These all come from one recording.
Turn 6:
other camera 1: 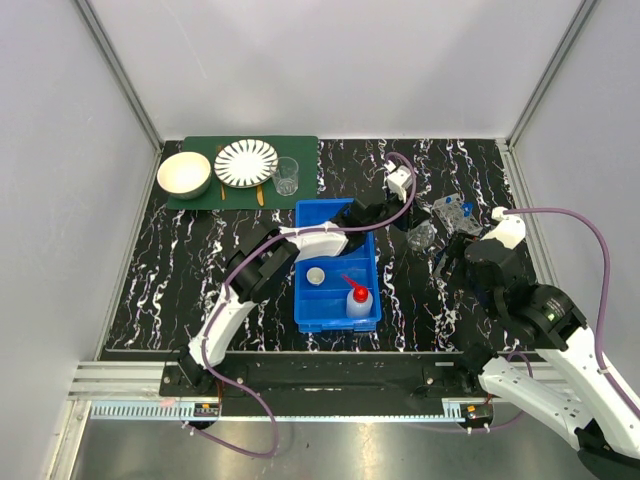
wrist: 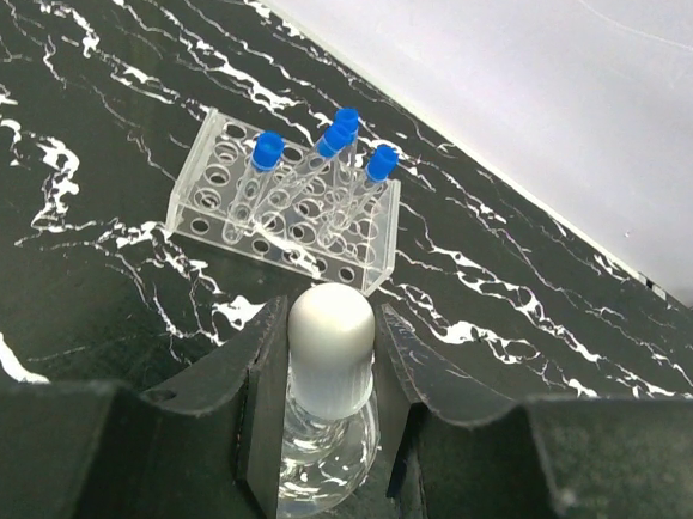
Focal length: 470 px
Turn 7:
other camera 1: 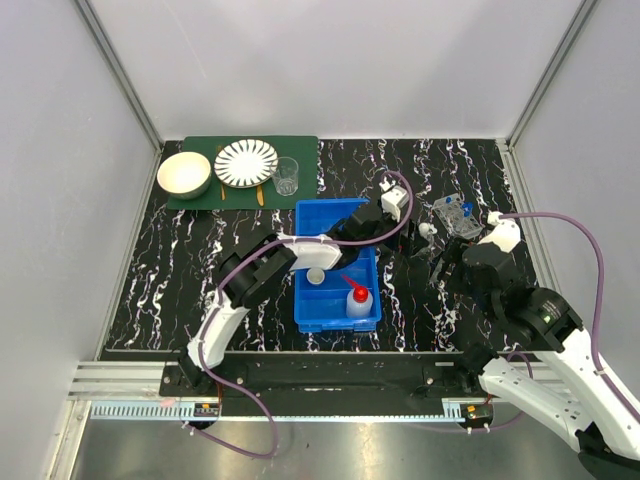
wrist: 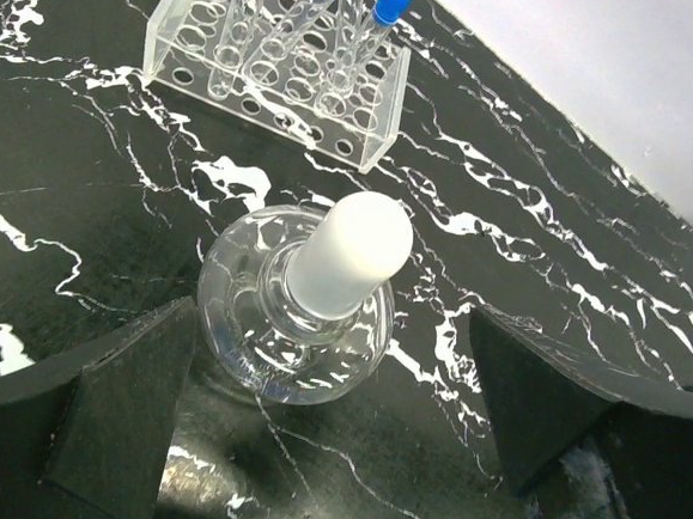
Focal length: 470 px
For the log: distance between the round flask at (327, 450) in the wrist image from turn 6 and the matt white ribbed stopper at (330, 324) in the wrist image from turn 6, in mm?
approx. 85mm

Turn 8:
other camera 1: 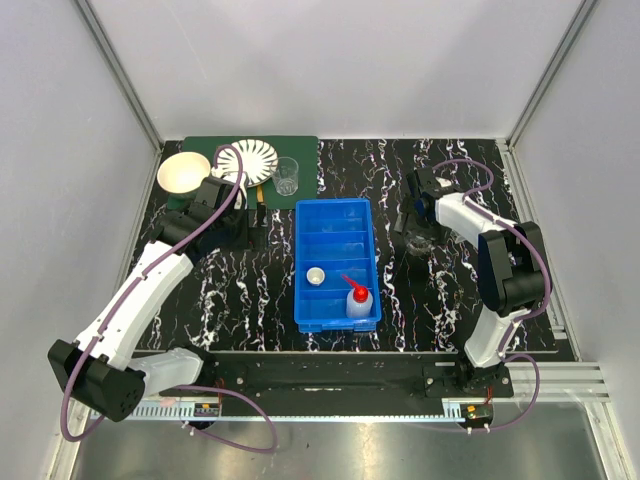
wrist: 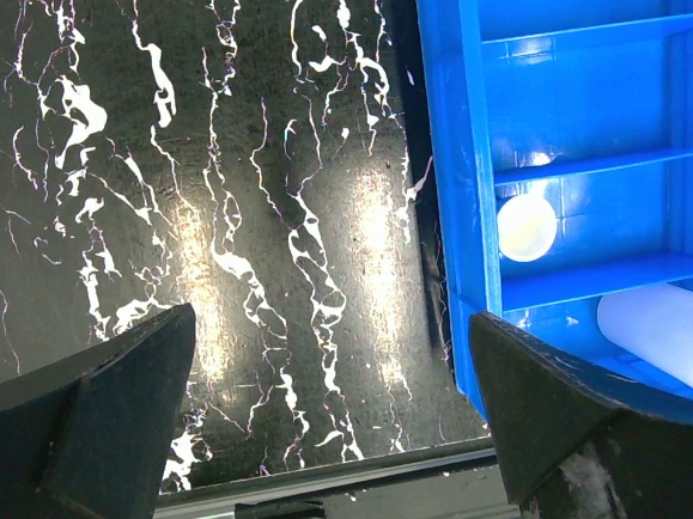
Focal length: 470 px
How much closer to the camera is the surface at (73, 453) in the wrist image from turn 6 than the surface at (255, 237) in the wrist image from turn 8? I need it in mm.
303mm

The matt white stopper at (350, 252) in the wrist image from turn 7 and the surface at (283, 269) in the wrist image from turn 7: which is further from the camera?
the surface at (283, 269) in the wrist image from turn 7

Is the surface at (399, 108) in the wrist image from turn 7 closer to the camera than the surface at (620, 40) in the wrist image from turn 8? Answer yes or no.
yes

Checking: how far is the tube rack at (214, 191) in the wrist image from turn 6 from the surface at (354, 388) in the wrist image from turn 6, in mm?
approx. 160mm

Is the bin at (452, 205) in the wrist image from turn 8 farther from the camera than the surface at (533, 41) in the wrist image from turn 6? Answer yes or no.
no

